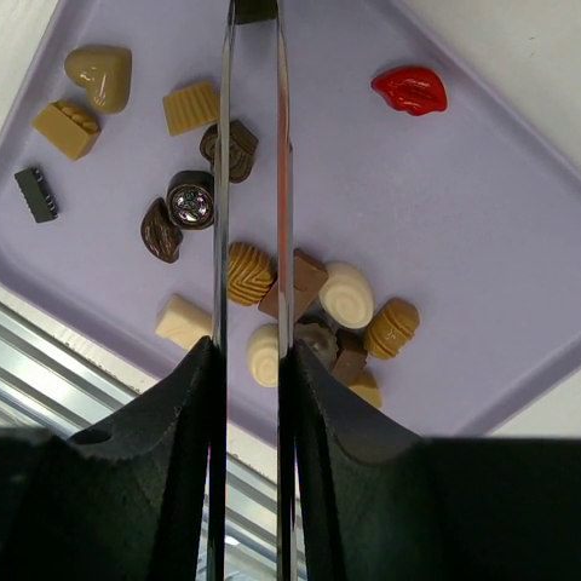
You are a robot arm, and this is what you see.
If the photo were rotated a quarter turn counterclockwise, would the tan heart end up nearer the bottom or top?
Bottom.

Which border of the image, right or left, is farther from the lavender tray @ <462, 217>?
Left.

